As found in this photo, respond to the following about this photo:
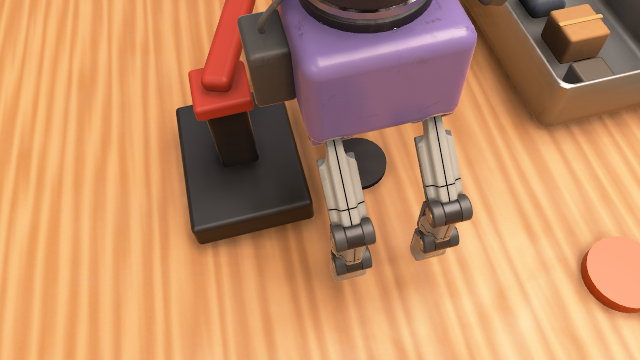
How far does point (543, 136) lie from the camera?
0.428 m

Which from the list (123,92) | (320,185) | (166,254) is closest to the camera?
(166,254)

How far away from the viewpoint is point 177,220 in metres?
0.400

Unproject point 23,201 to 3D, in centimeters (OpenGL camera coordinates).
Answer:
(-23.8, -1.7, -41.5)

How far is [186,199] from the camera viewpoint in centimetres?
40.9

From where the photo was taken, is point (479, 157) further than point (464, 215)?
Yes

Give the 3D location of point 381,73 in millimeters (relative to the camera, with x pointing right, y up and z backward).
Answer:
(27, 46, -223)

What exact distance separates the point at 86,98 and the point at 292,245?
9.57 inches

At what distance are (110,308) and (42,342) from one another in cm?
4.8

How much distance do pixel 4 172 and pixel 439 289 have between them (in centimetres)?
36.2

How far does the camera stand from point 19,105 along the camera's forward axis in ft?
1.537

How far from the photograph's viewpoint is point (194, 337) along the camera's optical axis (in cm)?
35.2

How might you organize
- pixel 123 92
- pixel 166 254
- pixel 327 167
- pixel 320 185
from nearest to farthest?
pixel 327 167, pixel 166 254, pixel 320 185, pixel 123 92

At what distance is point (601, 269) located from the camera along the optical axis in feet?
1.162

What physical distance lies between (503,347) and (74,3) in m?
0.519

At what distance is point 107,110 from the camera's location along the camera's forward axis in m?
0.461

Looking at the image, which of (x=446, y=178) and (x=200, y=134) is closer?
(x=446, y=178)

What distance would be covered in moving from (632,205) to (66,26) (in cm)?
53.8

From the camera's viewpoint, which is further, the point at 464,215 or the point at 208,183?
the point at 208,183

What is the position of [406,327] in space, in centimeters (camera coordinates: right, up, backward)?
(5.8, -10.0, -35.0)

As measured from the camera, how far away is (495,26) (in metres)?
0.463

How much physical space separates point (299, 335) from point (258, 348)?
0.094 ft

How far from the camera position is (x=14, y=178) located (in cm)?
42.7
